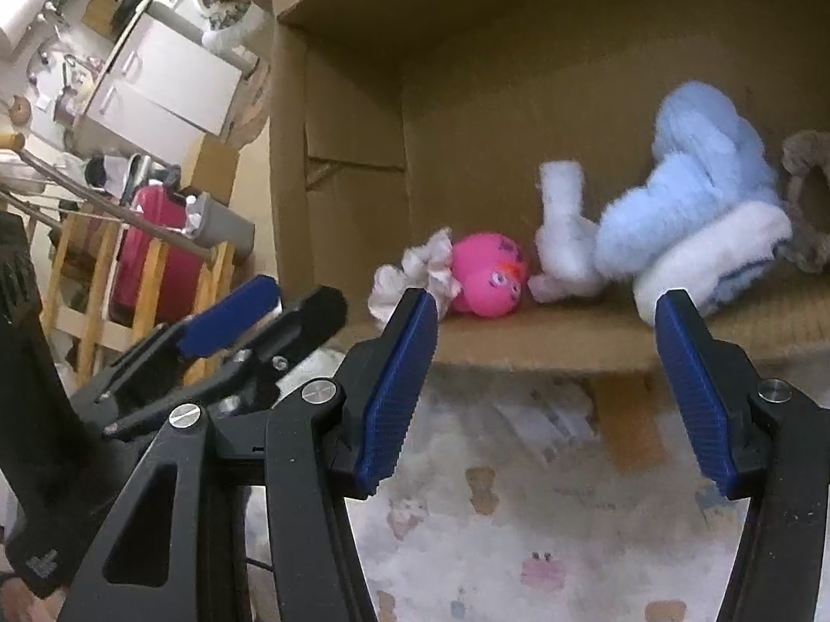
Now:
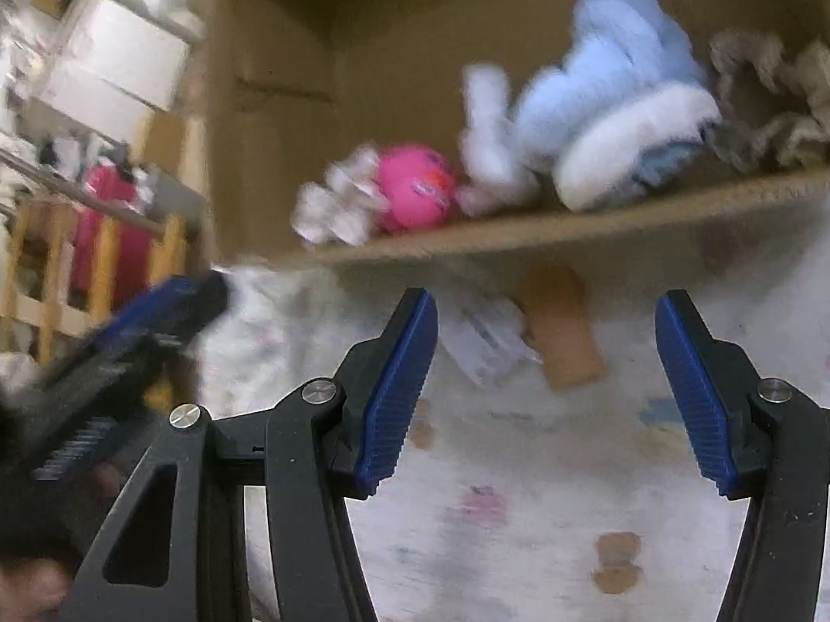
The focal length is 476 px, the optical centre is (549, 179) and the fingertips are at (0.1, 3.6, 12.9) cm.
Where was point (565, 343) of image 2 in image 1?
[629, 428]
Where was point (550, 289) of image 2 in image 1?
[618, 381]
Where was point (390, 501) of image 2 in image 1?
[447, 557]
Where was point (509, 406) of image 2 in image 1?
[573, 484]
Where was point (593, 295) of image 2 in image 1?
[658, 387]
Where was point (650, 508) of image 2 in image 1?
[698, 579]
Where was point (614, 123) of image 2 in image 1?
[694, 250]
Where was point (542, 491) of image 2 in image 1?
[598, 561]
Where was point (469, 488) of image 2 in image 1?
[529, 554]
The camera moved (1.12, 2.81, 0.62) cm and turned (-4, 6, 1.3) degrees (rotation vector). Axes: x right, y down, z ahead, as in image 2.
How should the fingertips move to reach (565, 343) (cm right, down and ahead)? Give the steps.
Match in image 1: (629, 428)
Lens distortion: too large to triangulate
Depth: about 18.1 cm
Right of the camera: about 0.7 cm
Down from the camera: about 6.5 cm
Offset = (right, down, depth) - fingertips = (0.7, 6.5, 18.1) - (0.1, 3.6, 12.9) = (0.6, 2.9, 5.2) cm
Between the fingers? no
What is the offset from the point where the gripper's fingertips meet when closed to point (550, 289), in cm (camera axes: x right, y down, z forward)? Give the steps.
Match in image 1: (618, 381)
Lens distortion: too large to triangulate
Depth: about 19.6 cm
Right of the camera = (x - centre x) * depth / focal length = (550 - 549) * 19.6 / 476 = 0.0 cm
Down from the camera = (y - centre y) * depth / focal length = (289 - 179) * 19.6 / 476 = 4.5 cm
Offset = (right, down, depth) - fingertips = (0.0, 4.5, 19.6) - (0.1, 3.6, 12.9) = (-0.1, 0.9, 6.7) cm
Between the fingers? no
